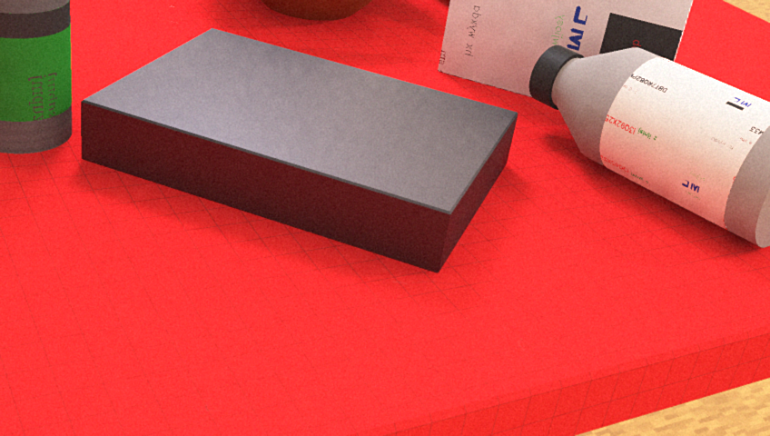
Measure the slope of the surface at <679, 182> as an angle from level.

73 degrees.

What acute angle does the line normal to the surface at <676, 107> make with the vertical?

46 degrees.

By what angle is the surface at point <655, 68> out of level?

16 degrees.

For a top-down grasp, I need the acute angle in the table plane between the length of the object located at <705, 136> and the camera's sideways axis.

46 degrees.

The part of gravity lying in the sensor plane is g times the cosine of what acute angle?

30 degrees.

